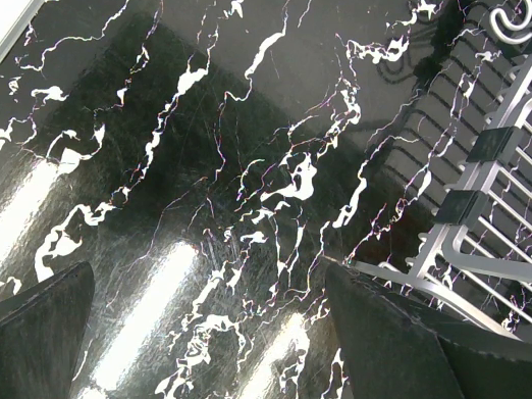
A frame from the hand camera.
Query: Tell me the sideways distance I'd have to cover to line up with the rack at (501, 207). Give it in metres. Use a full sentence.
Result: The lateral shift required before the jaws line up with the rack at (501, 207) is 0.295 m right.
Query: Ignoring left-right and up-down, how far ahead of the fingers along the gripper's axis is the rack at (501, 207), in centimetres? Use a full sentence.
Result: The approach depth from the fingertips to the rack at (501, 207) is about 19.5 cm.
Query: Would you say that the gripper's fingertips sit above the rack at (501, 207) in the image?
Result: No.
